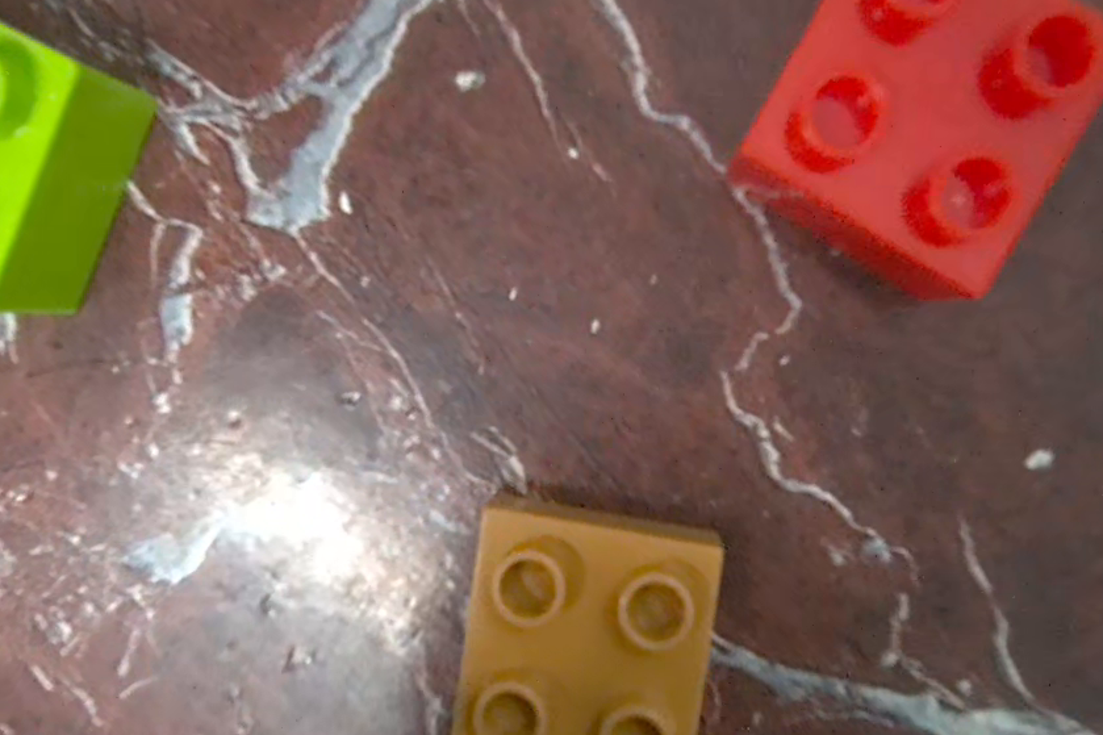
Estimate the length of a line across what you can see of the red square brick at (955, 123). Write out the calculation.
Physical size ≈ 3.2 cm
Opposite edges: (804, 32), (1053, 182)
Size in pixels = √((1053 - 804)² + (182 - 32)²) = 291 px
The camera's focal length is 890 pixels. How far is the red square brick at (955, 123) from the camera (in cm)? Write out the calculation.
Depth = focal length · physical size / size in pixels = 890 · 3.2 / 291 = 9.8 cm
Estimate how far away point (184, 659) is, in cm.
13.0
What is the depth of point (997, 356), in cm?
11.8
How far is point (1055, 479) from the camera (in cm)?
11.9
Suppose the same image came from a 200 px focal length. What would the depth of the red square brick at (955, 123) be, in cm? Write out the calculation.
Depth = focal length · physical size / size in pixels = 200 · 3.2 / 291 = 2.2 cm
